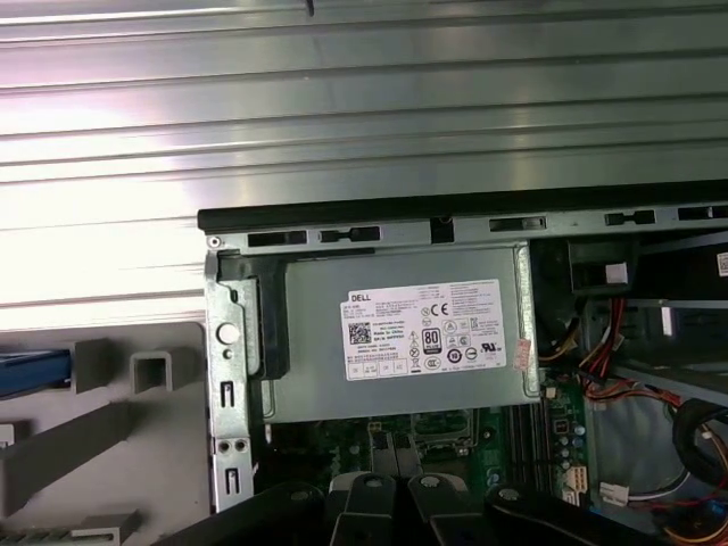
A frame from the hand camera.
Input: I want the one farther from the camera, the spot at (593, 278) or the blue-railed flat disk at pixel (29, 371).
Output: the blue-railed flat disk at pixel (29, 371)
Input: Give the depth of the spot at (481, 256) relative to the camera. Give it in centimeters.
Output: 21.8 cm
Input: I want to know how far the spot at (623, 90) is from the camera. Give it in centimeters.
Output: 39.1 cm
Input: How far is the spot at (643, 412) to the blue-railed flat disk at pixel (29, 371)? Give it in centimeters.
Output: 45.9 cm
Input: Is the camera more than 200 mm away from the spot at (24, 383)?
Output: yes
